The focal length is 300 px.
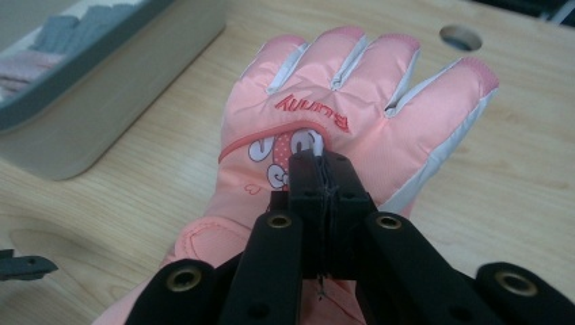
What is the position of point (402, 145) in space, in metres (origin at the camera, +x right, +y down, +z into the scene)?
(0.047, -0.007, 0.120)

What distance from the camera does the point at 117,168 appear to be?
242mm

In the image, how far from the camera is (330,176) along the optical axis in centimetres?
9.0

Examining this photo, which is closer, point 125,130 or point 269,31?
point 125,130

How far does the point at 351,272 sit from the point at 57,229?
231 millimetres

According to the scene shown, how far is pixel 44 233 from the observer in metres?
0.21

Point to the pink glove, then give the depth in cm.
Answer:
(339, 127), 12.2 cm

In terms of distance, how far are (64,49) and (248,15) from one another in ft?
0.64

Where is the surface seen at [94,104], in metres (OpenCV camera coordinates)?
(-0.139, -0.042, 0.212)

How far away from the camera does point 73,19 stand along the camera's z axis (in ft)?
0.95

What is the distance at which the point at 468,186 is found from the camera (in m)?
0.25

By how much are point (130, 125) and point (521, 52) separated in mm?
431

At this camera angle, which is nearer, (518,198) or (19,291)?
(19,291)

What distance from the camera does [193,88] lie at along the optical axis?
0.952 feet

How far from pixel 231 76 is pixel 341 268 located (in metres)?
0.26

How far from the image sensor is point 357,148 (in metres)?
0.12

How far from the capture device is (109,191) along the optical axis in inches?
9.12

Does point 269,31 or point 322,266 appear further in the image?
point 269,31
